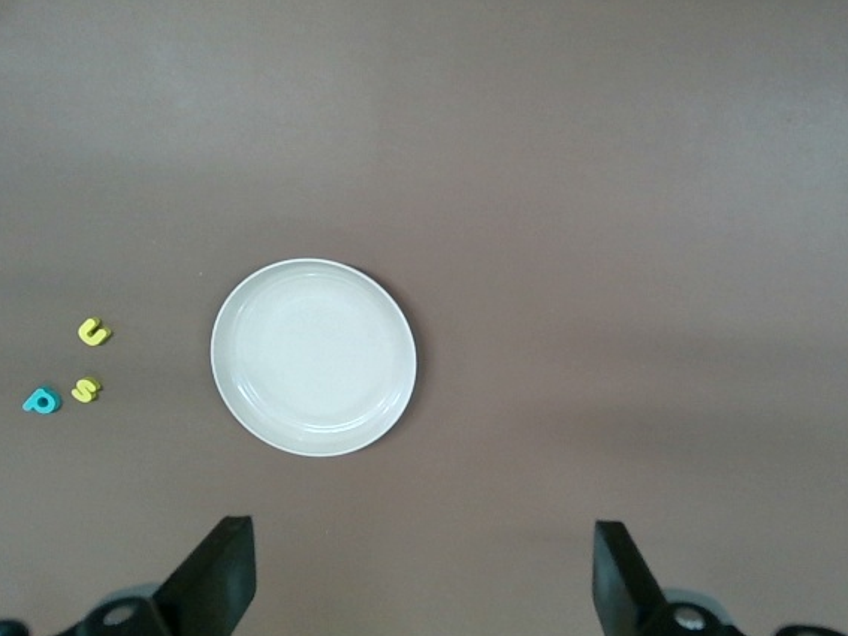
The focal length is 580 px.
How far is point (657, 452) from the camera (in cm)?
60.3
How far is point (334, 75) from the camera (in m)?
0.52
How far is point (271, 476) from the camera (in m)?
0.61
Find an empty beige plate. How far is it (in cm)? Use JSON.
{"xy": [316, 358], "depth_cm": 57.8}
